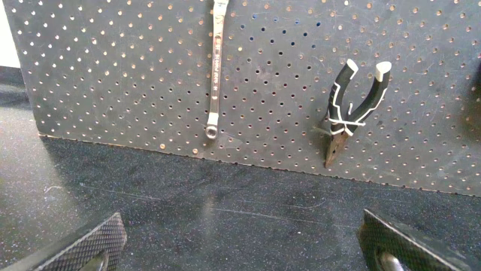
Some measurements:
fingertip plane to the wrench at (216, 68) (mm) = 248
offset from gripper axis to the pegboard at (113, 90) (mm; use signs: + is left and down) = [194, 24]
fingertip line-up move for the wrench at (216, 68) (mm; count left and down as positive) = [41, -12]
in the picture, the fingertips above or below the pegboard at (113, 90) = below
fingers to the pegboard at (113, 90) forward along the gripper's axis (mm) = 260
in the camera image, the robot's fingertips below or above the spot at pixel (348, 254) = above
